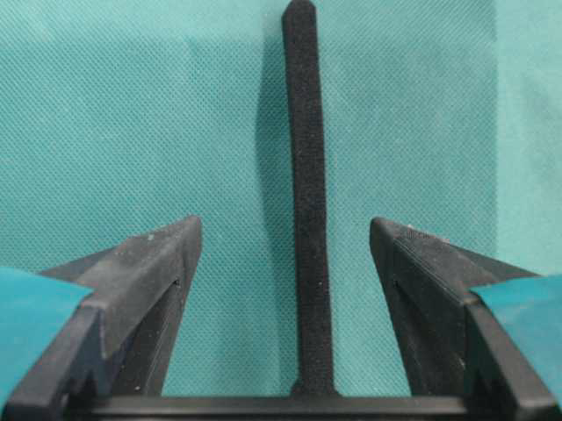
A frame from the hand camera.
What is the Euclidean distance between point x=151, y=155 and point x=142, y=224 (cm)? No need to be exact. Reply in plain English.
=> Point x=142, y=224 lies at a distance from point x=151, y=155 of about 2 centimeters.
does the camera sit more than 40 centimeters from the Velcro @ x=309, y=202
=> no
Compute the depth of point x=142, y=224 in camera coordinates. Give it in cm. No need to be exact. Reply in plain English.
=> Looking through the camera, point x=142, y=224 is about 18 centimeters away.
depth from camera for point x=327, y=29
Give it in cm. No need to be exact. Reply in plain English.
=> Point x=327, y=29 lies at roughly 19 centimeters from the camera.
